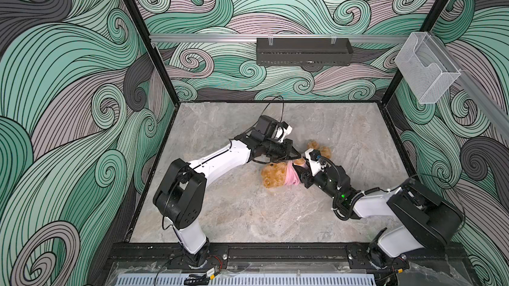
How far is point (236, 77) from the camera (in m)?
1.17
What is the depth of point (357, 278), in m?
0.71
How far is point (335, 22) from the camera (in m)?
0.93
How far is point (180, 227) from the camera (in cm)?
46.7
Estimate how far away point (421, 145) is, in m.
0.98
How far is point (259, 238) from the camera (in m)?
0.79
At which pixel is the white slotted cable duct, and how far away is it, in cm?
(366, 280), 70.8 cm
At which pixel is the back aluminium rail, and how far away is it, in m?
(154, 38), 0.963 m
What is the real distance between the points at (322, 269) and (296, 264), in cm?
8.7
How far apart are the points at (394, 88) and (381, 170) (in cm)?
47.7
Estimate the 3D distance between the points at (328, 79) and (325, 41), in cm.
25.8
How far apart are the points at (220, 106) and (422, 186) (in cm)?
97.9
